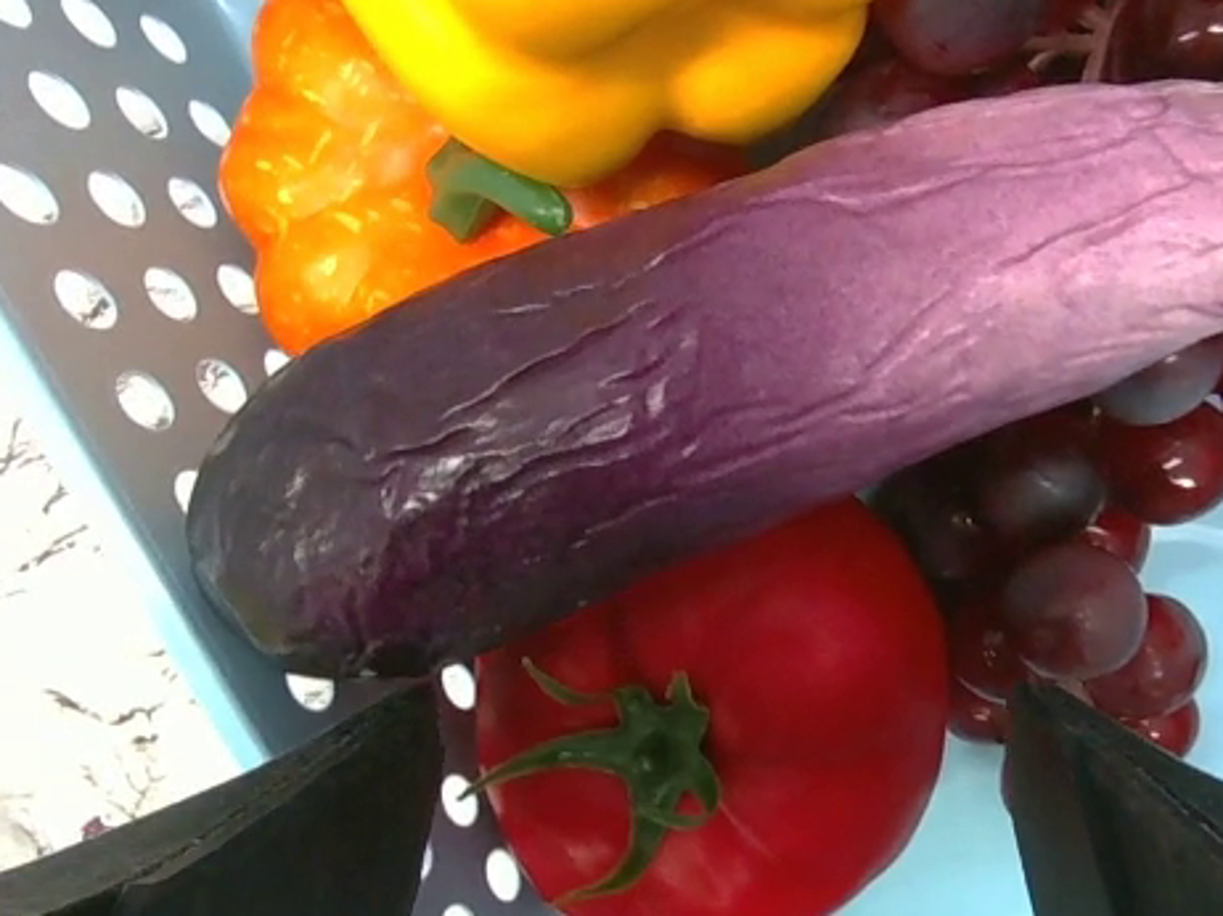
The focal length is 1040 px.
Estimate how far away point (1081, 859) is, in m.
0.118
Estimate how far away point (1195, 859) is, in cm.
8.7
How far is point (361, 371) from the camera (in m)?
0.113
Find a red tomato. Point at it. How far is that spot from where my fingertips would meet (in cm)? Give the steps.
Where the fingertips would meet: at (727, 715), depth ≈ 14.9 cm
Red tomato: at (798, 631), depth ≈ 14.0 cm
Forward = object depth - fingertip depth = 14.0 - 14.9 = -0.9 cm
Right of the fingertips ≈ 1.0 cm
Down from the fingertips ≈ -1.3 cm
Distance = √(forward² + right² + down²) = √((-0.9)² + 1.0² + (-1.3)²) = 1.9 cm
